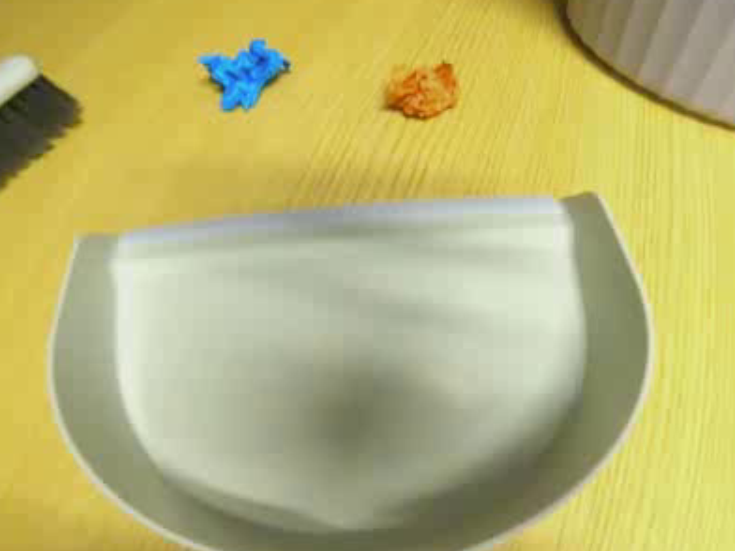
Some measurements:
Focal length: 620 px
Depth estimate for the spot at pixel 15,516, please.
Looks like 18.8 cm.
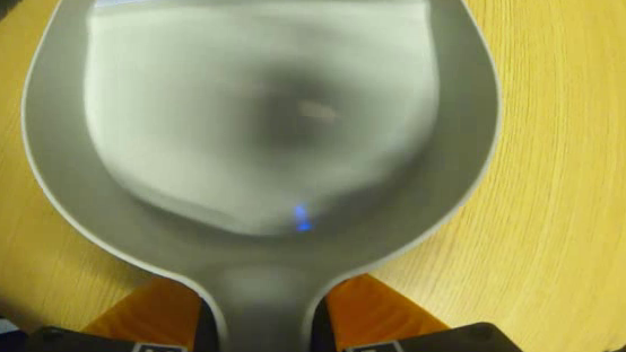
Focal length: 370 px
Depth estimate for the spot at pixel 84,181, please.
Looks like 13.7 cm.
